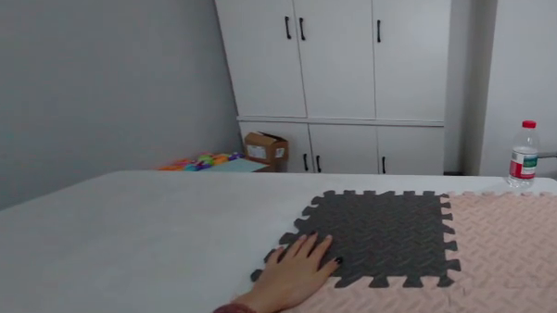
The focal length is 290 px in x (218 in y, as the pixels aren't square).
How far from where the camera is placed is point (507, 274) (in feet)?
1.223

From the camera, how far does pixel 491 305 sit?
0.344 meters

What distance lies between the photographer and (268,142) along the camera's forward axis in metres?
1.694

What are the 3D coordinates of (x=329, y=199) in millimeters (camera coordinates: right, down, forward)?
(111, 135, 733)

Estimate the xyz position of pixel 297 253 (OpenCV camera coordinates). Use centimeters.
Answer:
(3.5, 20.0, 53.8)

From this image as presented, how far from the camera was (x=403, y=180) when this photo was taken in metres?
0.759

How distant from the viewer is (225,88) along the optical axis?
181.5 centimetres

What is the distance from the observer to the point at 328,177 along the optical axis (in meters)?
0.870

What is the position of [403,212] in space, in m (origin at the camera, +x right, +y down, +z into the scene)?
(0.241, 0.166, 0.601)

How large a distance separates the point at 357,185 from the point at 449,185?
0.238m

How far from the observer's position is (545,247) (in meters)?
0.392

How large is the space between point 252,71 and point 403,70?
79.7cm

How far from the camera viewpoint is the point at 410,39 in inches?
45.88

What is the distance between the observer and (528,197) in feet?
1.731
